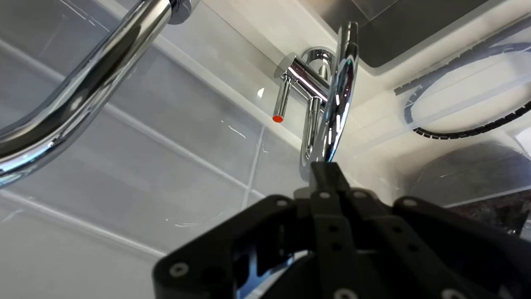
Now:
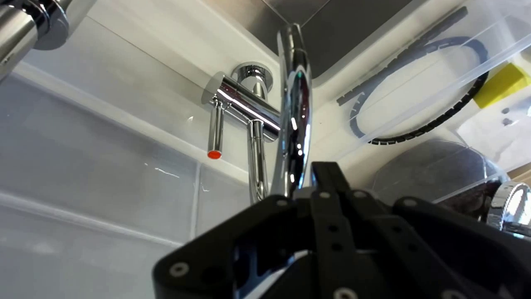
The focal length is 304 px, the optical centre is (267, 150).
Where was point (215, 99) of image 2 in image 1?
[285, 74]
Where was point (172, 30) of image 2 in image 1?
[259, 13]
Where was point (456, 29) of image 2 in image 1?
[523, 35]
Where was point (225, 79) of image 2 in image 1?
[295, 59]
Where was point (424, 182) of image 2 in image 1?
[469, 180]
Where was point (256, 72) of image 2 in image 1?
[324, 56]
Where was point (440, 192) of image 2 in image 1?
[483, 191]
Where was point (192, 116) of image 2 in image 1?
[264, 87]
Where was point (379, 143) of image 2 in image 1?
[431, 136]
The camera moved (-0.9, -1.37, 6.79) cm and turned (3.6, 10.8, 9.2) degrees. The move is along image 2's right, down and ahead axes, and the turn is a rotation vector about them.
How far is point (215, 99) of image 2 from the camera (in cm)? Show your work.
Match in image 1: (285, 74)
Lens distortion: small
With the camera's turn undone = (285, 74) rotated by (-3.6, -10.8, -9.2) degrees = (217, 96)
Disparity in y = 96 - 99 = -3 px, too small to triangulate
Depth by eye: about 30.4 cm
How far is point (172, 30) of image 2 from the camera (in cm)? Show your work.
Match in image 1: (259, 13)
Lens distortion: small
With the camera's turn undone = (259, 13) rotated by (-3.6, -10.8, -9.2) degrees = (181, 39)
Disparity in x = 181 - 172 = 9 px, too small to triangulate
Depth by eye: about 33.2 cm
